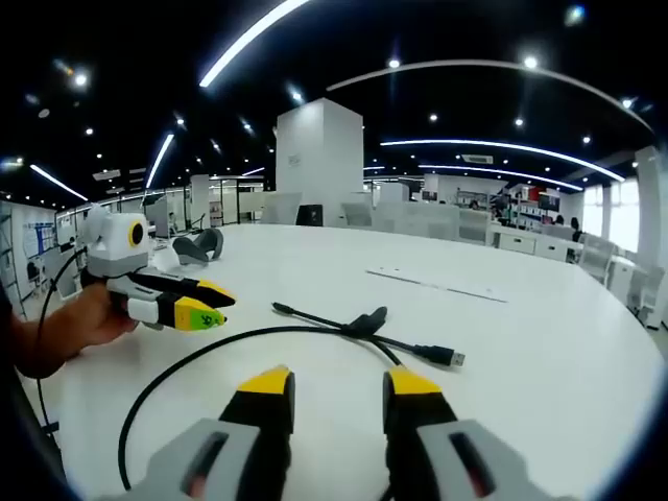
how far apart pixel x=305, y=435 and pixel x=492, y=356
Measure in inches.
7.8 inches.
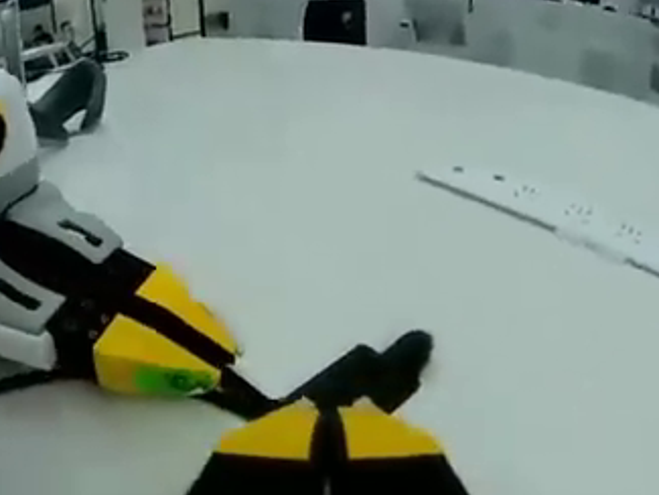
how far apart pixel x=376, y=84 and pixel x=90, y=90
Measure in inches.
17.3 inches.
